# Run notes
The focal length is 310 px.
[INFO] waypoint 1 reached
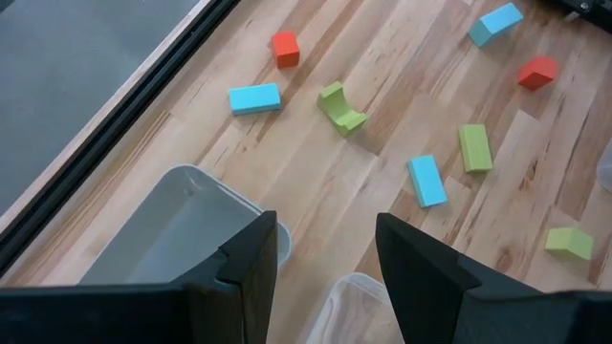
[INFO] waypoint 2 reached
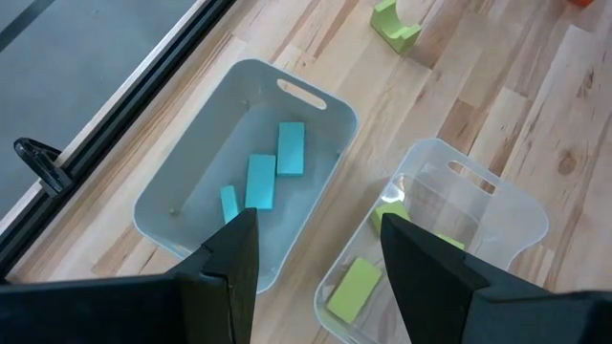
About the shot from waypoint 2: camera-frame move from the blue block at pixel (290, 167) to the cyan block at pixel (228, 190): 2.5 inches left, 1.0 inches down and 1.0 inches back
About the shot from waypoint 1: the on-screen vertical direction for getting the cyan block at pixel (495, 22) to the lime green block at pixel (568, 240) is down
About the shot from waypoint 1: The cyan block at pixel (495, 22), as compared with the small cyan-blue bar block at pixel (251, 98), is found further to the right in the image.
